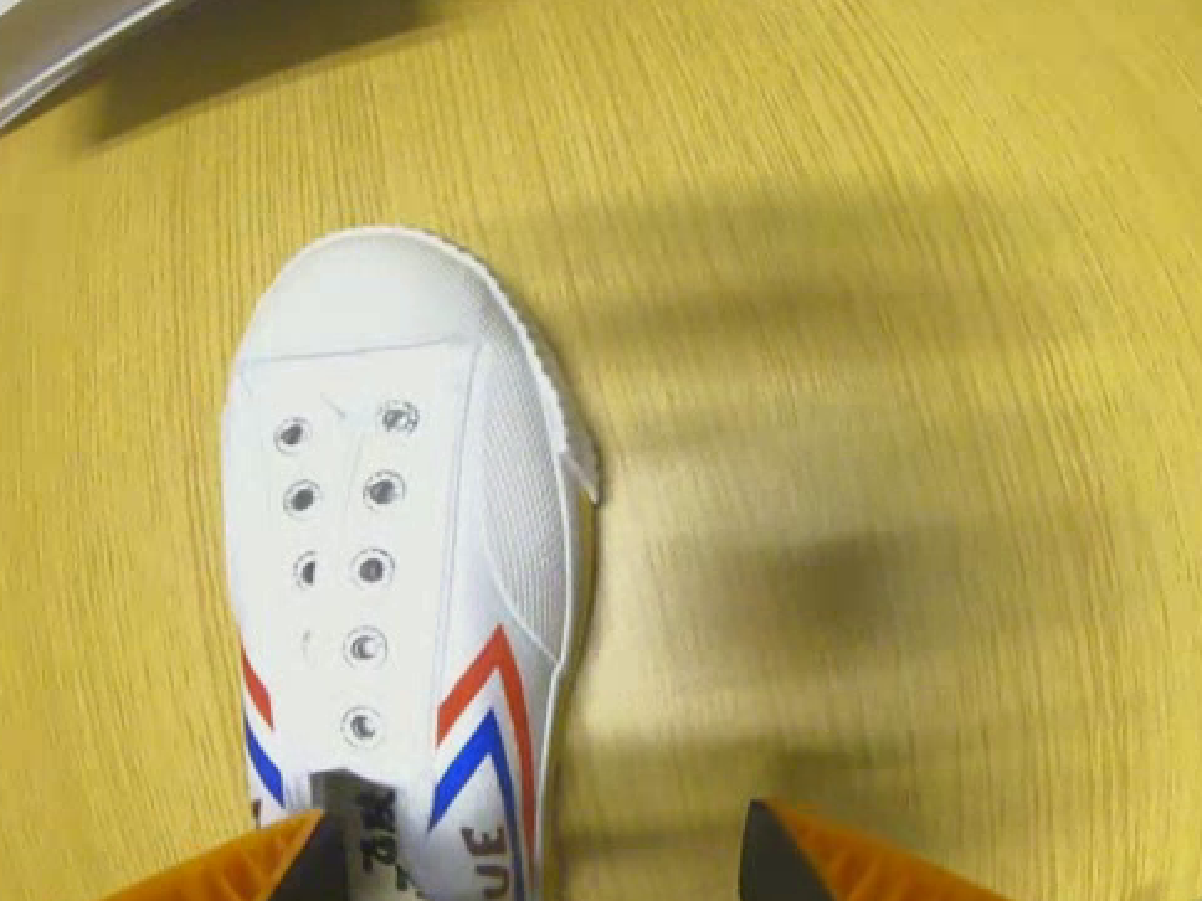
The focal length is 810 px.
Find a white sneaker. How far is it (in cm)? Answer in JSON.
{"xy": [403, 443], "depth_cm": 17.3}
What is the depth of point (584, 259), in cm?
23.2
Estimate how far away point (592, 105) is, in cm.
23.9
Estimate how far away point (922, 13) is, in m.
0.225
